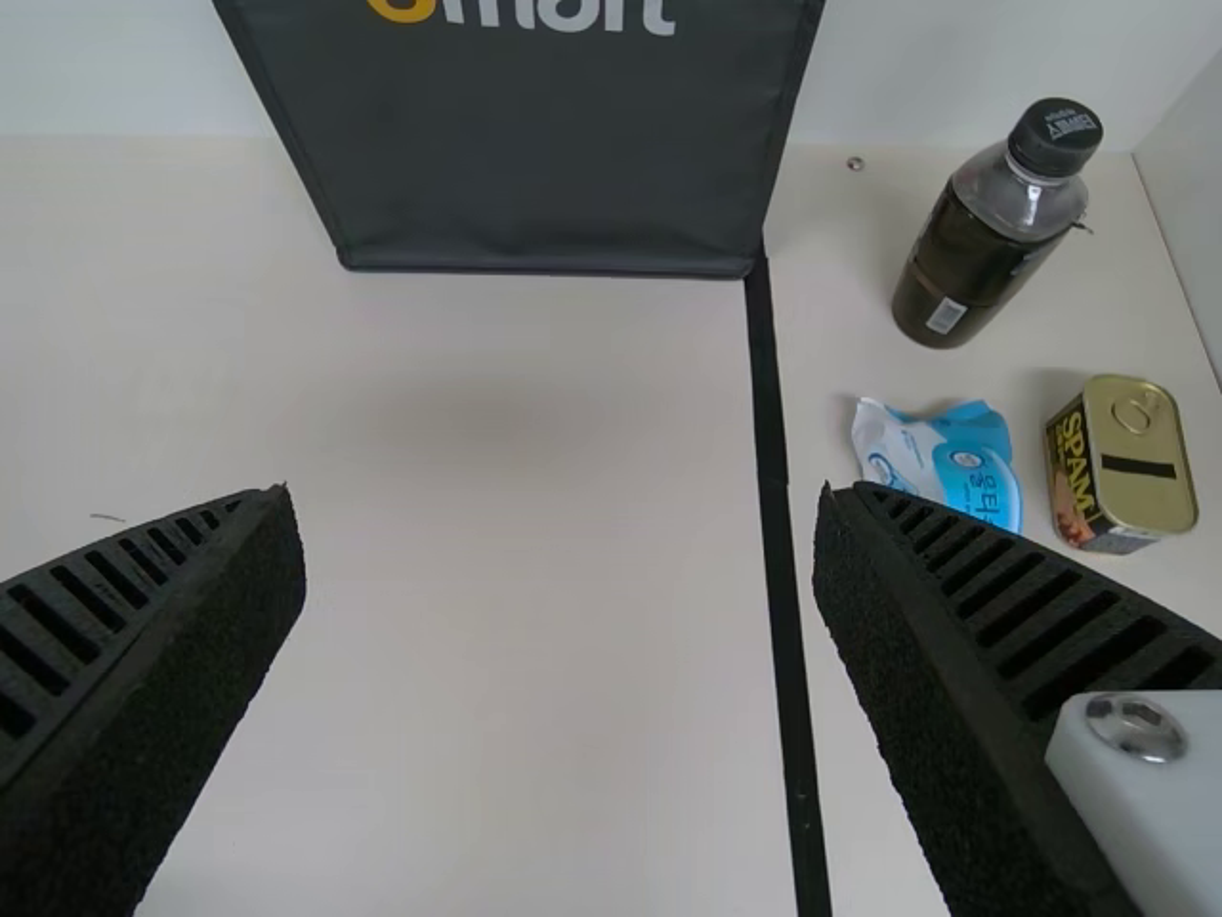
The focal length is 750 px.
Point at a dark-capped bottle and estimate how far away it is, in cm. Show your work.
Location: (972, 249)
Edge pixels: (896, 323), (1098, 117)
Apparent size = √((1098 − 896)² + (323 − 117)²) = 289 px
True size ≈ 16.7 cm
Distance = focal length × true size ÷ apparent size = 750 × 16.7 ÷ 289 = 43.3 cm
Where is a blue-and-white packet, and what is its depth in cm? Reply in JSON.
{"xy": [957, 461], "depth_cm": 41.2}
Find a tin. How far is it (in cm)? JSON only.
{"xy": [1129, 469], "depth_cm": 42.7}
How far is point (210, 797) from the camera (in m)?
0.391
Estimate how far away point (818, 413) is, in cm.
49.2
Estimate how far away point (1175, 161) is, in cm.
54.9
